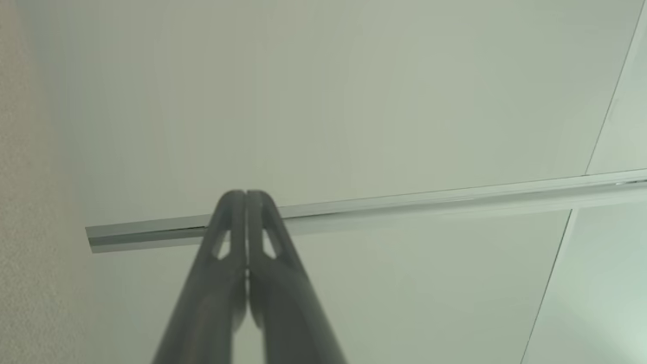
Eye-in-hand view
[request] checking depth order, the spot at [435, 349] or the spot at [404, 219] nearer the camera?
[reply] It looks like the spot at [404, 219] is nearer.
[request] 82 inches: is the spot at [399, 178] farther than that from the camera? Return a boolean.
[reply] false
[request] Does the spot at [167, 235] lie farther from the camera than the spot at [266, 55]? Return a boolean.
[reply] true
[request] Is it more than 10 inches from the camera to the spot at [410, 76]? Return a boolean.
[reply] true
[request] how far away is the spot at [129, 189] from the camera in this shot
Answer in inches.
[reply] Estimated at 28.8 inches.
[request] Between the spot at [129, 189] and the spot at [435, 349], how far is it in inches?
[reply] Straight line: 34.6 inches.
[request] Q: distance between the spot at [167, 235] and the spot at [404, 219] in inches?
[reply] 19.2 inches
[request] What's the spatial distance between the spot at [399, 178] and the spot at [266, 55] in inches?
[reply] Just about 14.3 inches.
